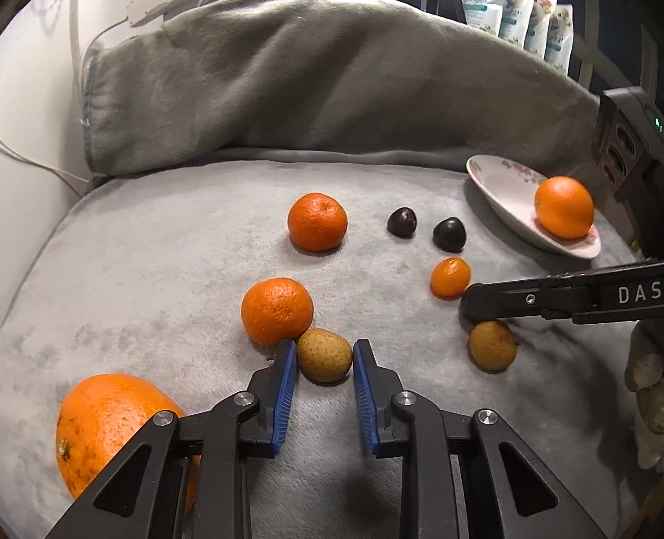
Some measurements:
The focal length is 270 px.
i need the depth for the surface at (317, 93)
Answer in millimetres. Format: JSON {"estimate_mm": 245}
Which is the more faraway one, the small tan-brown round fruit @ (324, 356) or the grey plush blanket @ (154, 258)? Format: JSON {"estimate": "grey plush blanket"}
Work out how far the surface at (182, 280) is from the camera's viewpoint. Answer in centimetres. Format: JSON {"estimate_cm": 16.0}
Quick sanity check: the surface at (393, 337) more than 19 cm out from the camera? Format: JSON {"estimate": false}
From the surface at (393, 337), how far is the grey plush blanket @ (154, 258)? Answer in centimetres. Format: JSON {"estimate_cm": 17.6}
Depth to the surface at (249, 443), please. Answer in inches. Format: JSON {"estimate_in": 2.4}
